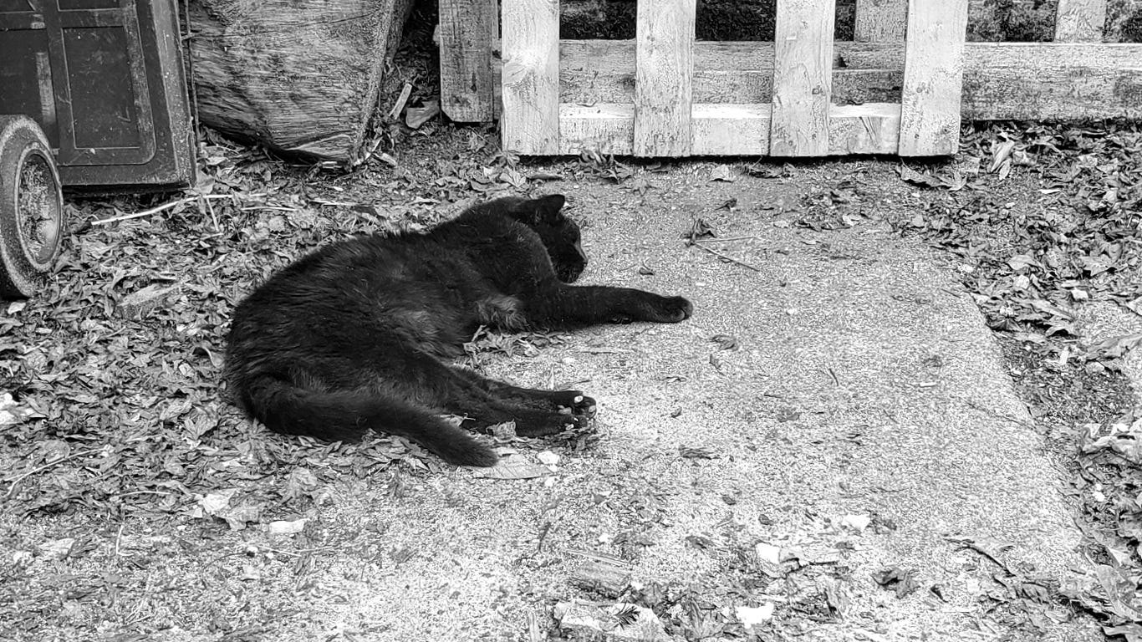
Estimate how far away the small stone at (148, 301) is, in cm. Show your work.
Opposite edges: (118, 314), (181, 285)
Actual span ≈ 27.9 cm
Span in the image = √((181 − 118)² + (314 − 285)²) = 69 px
Focal length ≈ 1020 px
Distance = focal length × actual span / span in the image = 1020 × 27.9 / 69 = 412.4 cm
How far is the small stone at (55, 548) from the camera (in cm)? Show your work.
Opposite edges: (39, 548), (74, 542)
Actual span ≈ 10.1 cm
Span in the image = √((74 − 39)² + (548 − 542)²) = 36 px
Distance = focal length × actual span / span in the image = 1020 × 10.1 / 36 = 286.2 cm
